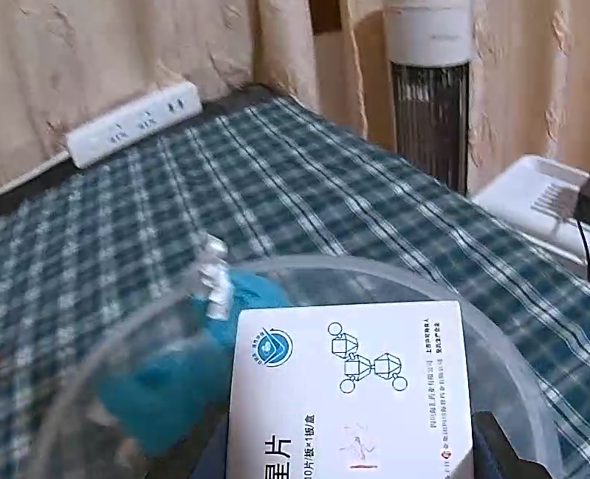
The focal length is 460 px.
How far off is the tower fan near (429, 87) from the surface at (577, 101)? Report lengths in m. 0.438m
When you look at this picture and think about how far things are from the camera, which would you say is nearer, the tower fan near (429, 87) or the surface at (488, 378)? the surface at (488, 378)
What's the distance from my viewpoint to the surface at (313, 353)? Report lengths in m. 0.118m
